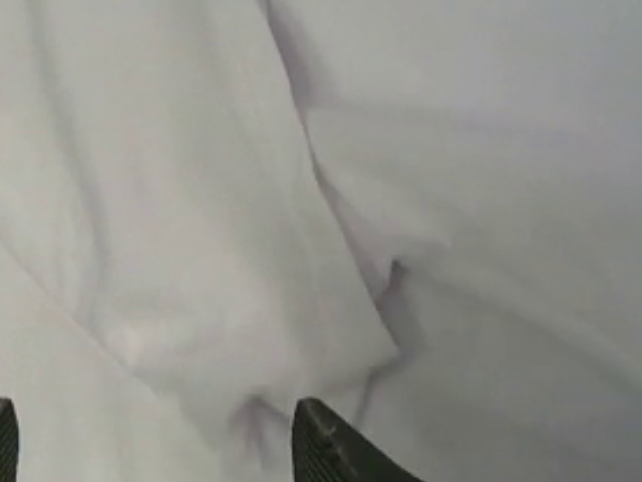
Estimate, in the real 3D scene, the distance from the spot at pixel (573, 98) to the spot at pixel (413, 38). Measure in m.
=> About 0.036 m apart.
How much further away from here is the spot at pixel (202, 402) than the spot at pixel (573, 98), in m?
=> My estimate is 0.050 m.
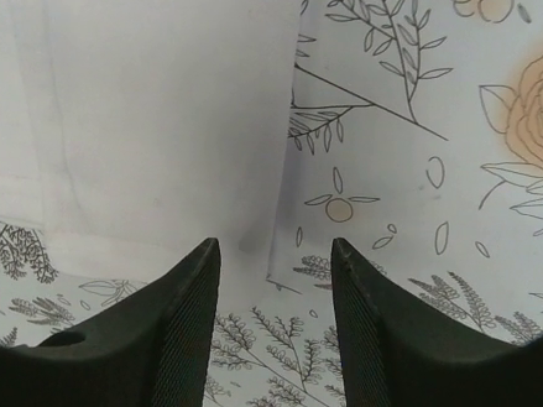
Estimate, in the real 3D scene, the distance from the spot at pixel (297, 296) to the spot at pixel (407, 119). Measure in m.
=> About 0.081 m apart.
